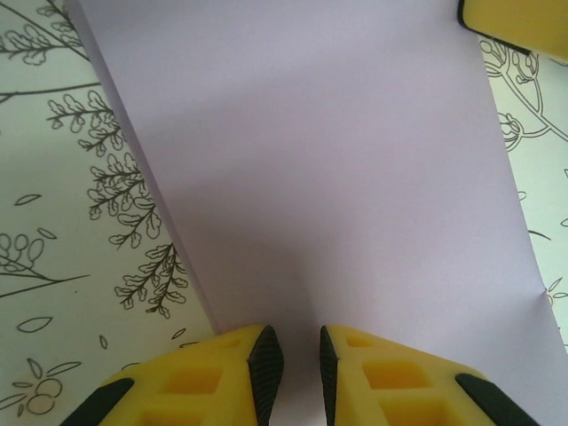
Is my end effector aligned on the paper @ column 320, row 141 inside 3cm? No
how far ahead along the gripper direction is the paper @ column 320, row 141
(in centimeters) 1.8cm
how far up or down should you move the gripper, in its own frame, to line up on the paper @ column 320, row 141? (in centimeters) Up by 5.0cm
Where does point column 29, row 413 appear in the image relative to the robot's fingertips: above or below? Below
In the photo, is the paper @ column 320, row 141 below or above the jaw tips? Above
